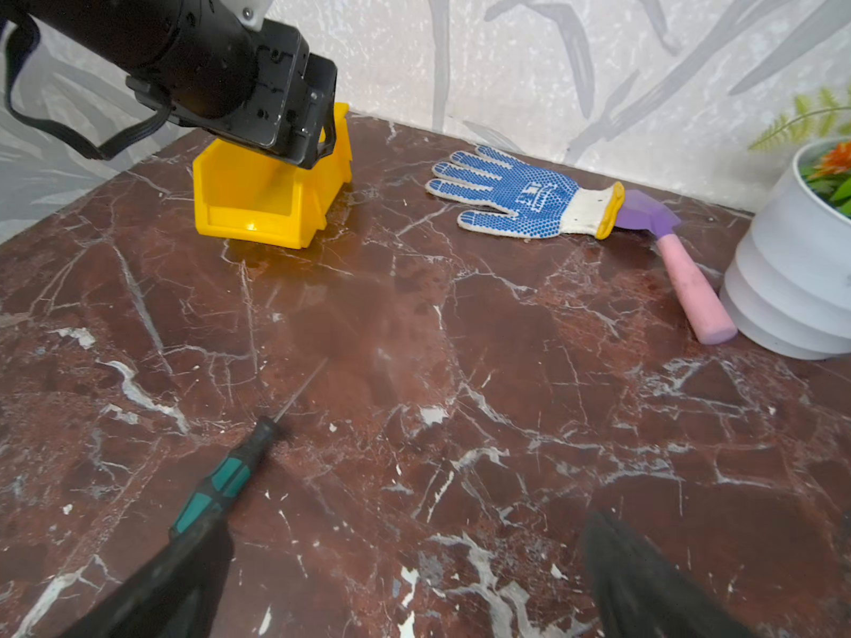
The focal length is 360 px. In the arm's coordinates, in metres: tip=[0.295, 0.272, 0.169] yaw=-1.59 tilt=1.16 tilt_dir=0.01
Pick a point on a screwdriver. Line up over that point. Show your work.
Screwdriver: pixel (221, 486)
Spot straight below the gripper: (422, 592)
Offset right in the picture ≈ -0.129 m
Offset up in the picture ≈ 0.051 m
Picture right, in the arm's axes = (cos(yaw), sin(yaw)) = (cos(-1.59), sin(-1.59)) = (-0.019, -1.000)
Picture up, in the arm's axes = (-sin(yaw), cos(yaw)) = (1.000, -0.019)
Move = offset right · picture right + offset up · picture up = -0.129 · (-0.019, -1.000) + 0.051 · (1.000, -0.019) = (0.053, 0.128) m
Goal = tip + move = (0.295, 0.272) + (0.053, 0.128) = (0.348, 0.400) m
Distance to move = √(0.053² + 0.128²) = 0.139 m
Lined up before the move (within 0.02 m)? 0.139 ≥ 0.02, so no
